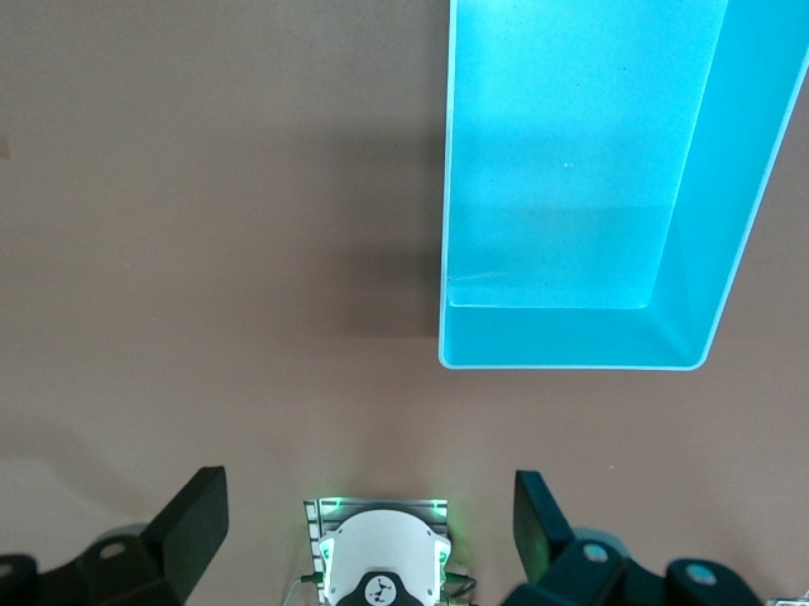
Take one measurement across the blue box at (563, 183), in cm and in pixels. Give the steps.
Actual span: about 25.7 cm
Endpoints: (445, 183), (764, 185)
Span in pixels = sqrt((764 - 445)^2 + (185 - 183)^2) = 319 px
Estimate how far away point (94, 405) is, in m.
0.597
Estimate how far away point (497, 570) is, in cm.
74.5
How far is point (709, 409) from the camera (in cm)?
59.7
